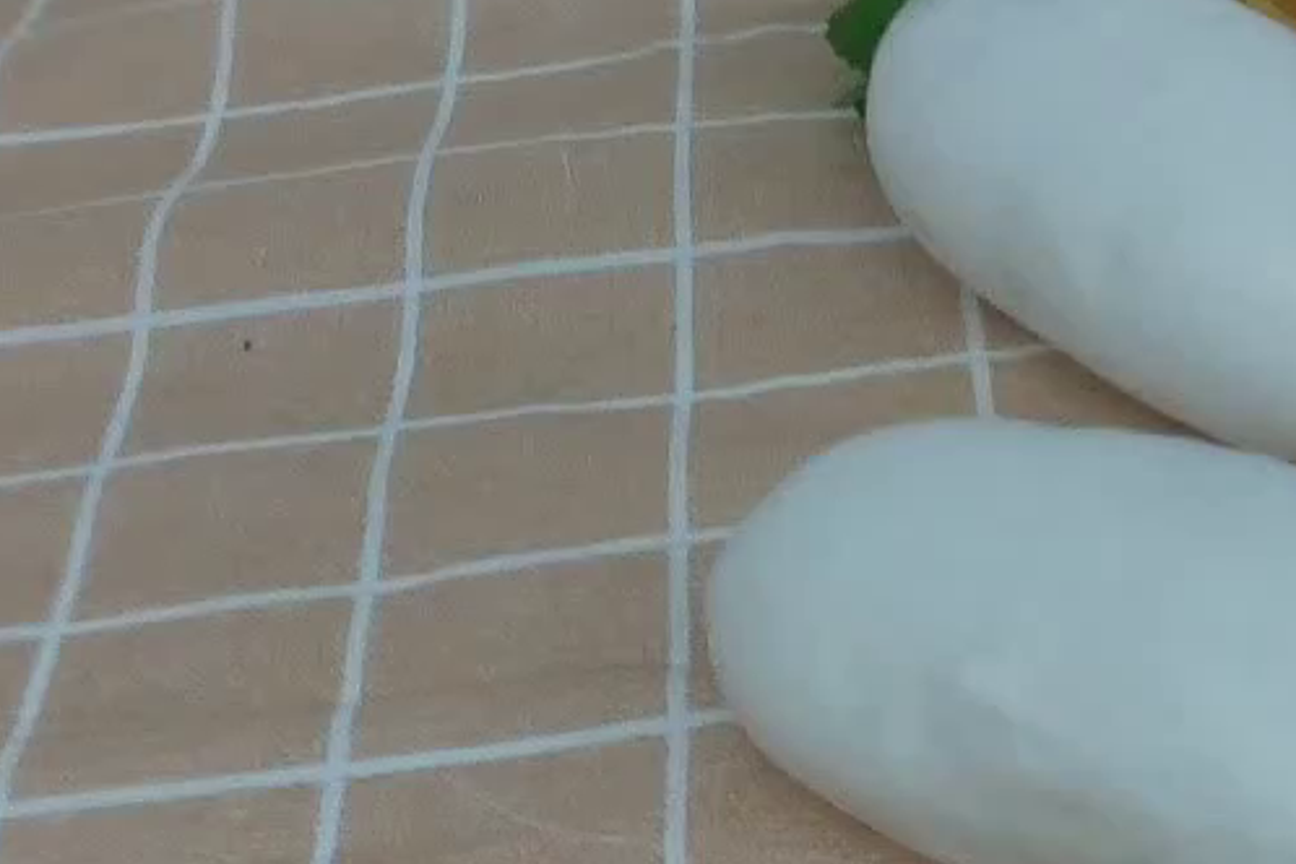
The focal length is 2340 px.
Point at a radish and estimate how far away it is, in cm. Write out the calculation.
Location: (1151, 167)
Opposite edges: (1057, 344), (1230, 0)
Size in pixels = sqrt((1230 - 1057)**2 + (344 - 0)**2) = 385 px
Actual size ~ 5.7 cm
Distance from the camera = focal length * actual size / size in pixels = 2340 * 5.7 / 385 = 34.6 cm
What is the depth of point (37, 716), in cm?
34.1
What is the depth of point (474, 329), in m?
0.40
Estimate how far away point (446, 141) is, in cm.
45.0
